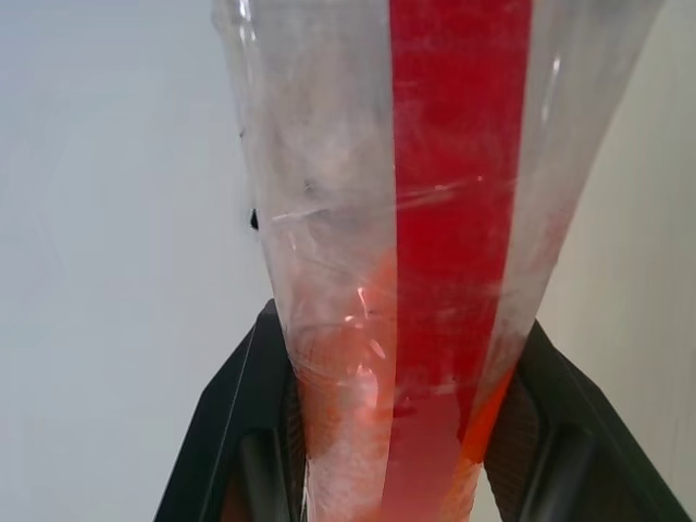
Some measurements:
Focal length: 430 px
**Question:** What's the distance to the surface at (357, 485) from the camera position, in millimeters? A rough figure will do. Number only.
**Answer:** 73

**Question:** How far do you reckon the surface at (357, 485) is from the surface at (405, 465), in millimeters? A rough figure will do. Number only.
**Answer:** 10

**Question:** For this image, determine the depth of the surface at (313, 465). Answer in millimeters. A rough figure will do. Number only.
**Answer:** 74

**Question:** Kindly provide the distance between the surface at (347, 472) and the surface at (313, 465). Answer in millimeters. A rough figure will do. Number only.
**Answer:** 7

**Question:** Along the viewing direction, how far away is the surface at (405, 465), in millimeters? A rough figure will do. Number only.
**Answer:** 70

